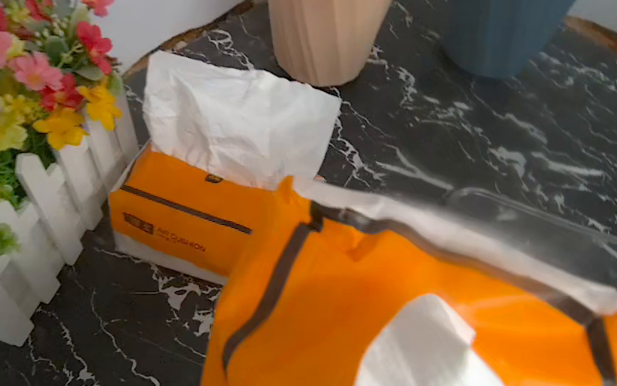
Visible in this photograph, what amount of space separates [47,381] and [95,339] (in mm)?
43

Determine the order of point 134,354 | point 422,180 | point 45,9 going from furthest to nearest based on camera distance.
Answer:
point 422,180, point 134,354, point 45,9

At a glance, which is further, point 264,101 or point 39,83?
point 264,101

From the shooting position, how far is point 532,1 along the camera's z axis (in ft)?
1.64

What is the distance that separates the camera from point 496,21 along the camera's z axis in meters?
0.53

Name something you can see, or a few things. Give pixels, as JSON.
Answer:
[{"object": "orange wrapper", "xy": [352, 320]}]

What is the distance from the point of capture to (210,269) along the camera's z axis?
1.206 feet

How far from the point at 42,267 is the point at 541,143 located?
508 millimetres

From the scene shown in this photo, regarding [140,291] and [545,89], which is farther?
[545,89]

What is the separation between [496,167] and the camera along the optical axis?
0.52m

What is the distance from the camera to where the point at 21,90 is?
11.53 inches

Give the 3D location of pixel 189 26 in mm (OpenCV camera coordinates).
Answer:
(-148, -189, 599)

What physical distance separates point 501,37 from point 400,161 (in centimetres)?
17.2

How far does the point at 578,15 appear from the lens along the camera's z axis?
0.70 metres

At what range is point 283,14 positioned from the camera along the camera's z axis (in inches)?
19.39

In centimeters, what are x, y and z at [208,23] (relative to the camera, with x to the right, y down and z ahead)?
(-12.9, -19.8, 61.9)

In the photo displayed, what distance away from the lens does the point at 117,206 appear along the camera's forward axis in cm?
36.0

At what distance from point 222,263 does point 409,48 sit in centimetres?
38.3
